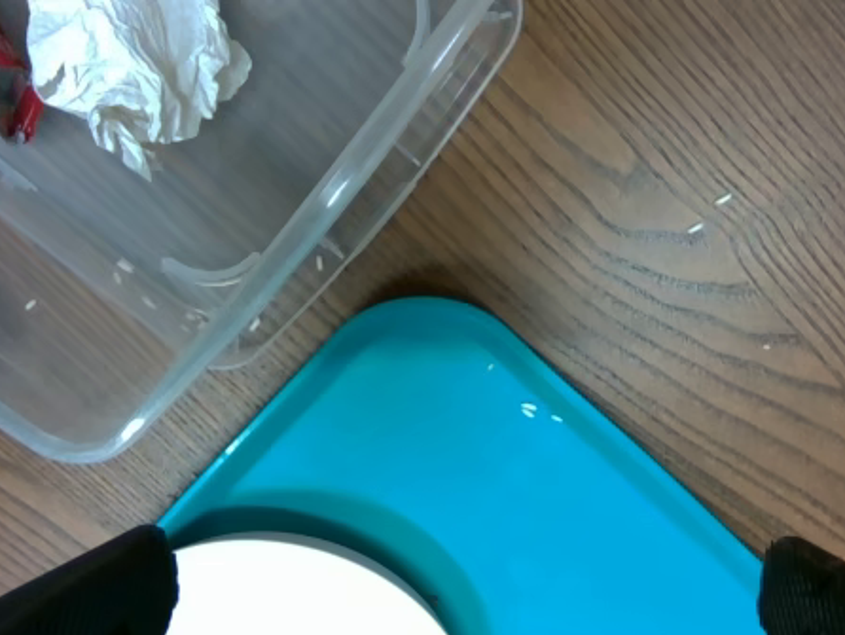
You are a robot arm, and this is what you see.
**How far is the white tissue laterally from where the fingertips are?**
Left: 10.1 cm.

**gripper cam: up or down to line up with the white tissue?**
Up.

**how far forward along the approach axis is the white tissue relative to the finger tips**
13.4 cm.

